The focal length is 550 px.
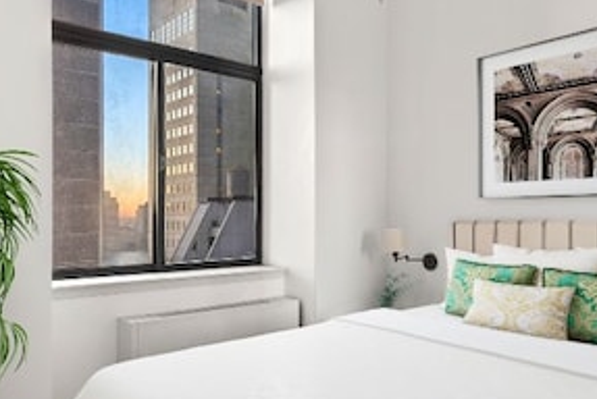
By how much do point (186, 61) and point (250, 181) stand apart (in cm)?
85

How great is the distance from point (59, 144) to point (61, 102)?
221mm

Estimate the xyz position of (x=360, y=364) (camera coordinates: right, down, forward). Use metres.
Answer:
(0.23, 0.58, 1.92)

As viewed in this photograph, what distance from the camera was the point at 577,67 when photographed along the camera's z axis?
8.64ft

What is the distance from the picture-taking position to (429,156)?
353 cm

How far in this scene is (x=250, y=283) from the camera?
355 cm

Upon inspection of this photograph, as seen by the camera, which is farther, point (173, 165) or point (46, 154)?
point (173, 165)

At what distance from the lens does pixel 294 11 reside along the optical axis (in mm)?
3665

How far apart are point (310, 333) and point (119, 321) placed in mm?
1158

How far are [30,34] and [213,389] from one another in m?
1.73

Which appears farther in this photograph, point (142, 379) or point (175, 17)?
point (175, 17)

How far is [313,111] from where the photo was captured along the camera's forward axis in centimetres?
354

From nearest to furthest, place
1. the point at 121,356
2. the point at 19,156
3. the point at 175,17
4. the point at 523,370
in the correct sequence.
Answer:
the point at 523,370 → the point at 19,156 → the point at 121,356 → the point at 175,17

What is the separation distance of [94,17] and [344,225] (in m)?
1.81

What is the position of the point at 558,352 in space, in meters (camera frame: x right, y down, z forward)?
(0.95, 0.56, 1.85)

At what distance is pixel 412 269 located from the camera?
11.9ft

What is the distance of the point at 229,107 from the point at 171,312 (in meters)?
1.38

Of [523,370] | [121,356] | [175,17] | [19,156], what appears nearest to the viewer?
[523,370]

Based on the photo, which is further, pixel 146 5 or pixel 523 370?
pixel 146 5

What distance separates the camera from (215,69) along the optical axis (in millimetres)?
3752

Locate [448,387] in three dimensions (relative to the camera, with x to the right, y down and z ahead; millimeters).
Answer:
(458, 571, 1609)

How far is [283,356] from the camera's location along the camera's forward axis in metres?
2.09

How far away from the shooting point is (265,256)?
3.87 metres
